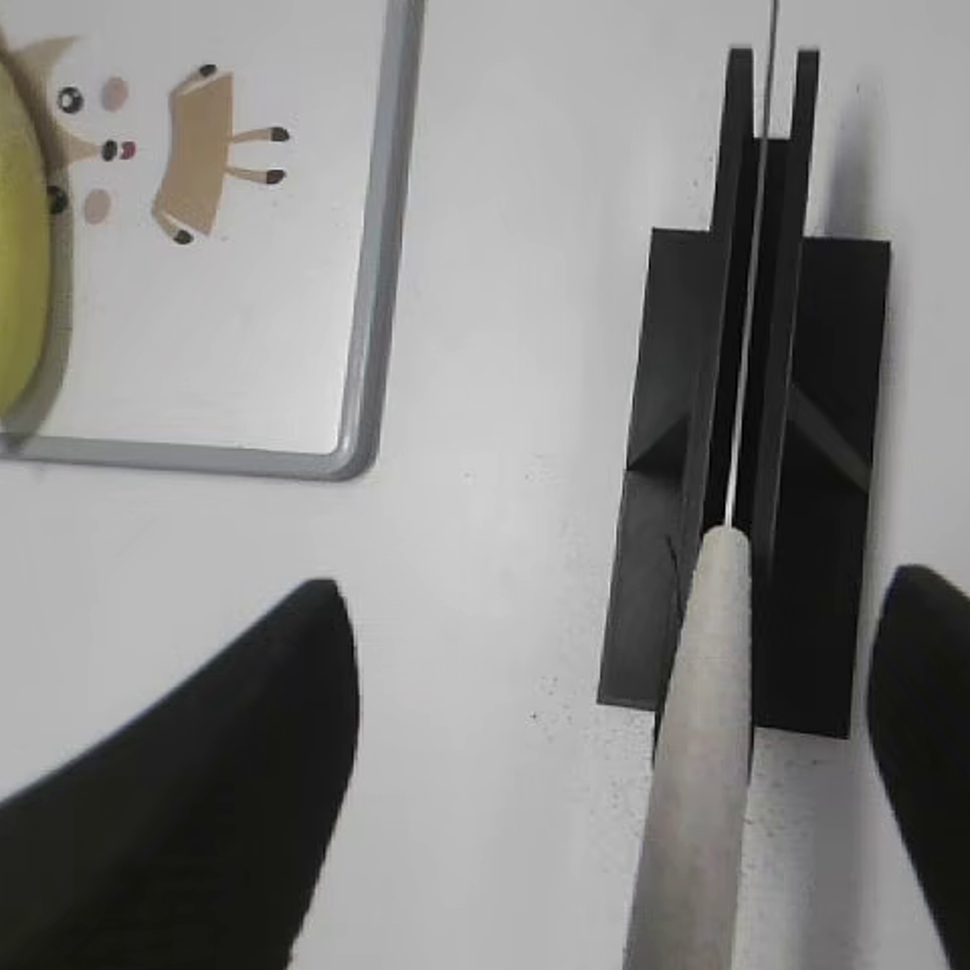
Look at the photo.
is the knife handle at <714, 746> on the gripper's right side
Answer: Yep
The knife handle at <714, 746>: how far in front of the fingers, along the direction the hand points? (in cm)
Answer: 3.7
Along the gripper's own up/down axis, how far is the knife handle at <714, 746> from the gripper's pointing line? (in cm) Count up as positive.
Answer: -4.7
